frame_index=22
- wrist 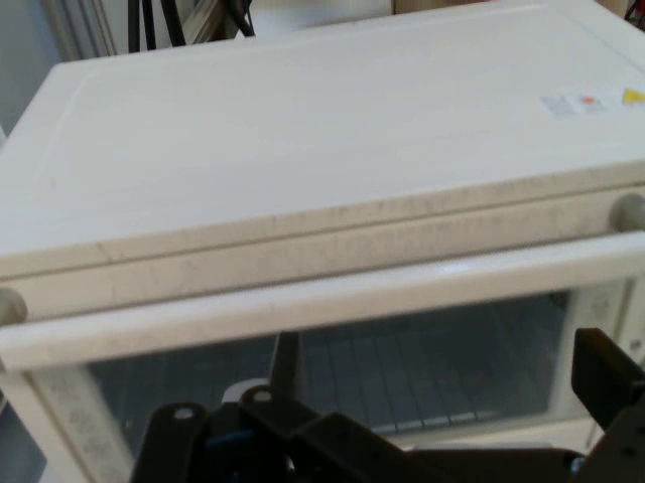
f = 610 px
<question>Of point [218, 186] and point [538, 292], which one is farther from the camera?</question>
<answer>Point [218, 186].</answer>
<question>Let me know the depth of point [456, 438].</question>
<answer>Around 48.0 centimeters.</answer>
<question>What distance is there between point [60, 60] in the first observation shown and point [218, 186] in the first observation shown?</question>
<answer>Around 94.7 centimeters.</answer>
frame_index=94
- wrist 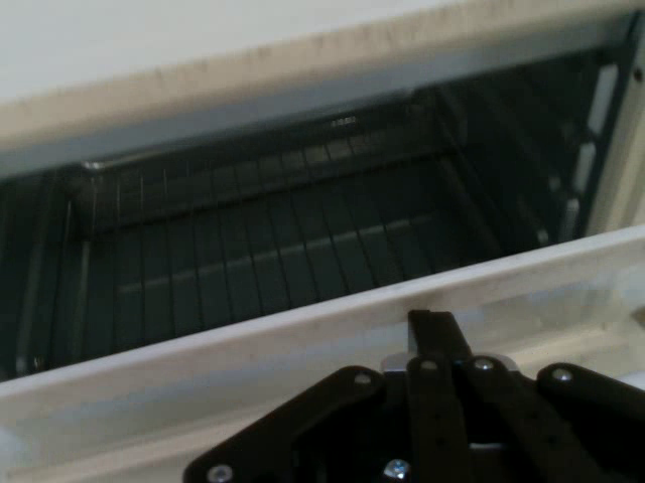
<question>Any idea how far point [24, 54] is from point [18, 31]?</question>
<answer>Around 2.4 centimeters.</answer>
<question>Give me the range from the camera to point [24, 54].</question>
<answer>Around 24.0 centimeters.</answer>
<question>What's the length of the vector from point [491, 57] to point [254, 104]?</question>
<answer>Around 9.6 centimeters.</answer>
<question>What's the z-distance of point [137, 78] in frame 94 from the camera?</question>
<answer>Around 22.2 centimeters.</answer>
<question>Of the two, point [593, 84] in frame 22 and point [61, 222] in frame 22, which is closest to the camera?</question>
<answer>Point [61, 222] in frame 22.</answer>
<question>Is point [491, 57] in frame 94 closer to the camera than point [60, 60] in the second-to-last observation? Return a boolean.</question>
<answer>True</answer>
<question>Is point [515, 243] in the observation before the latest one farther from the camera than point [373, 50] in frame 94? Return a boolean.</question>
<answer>True</answer>
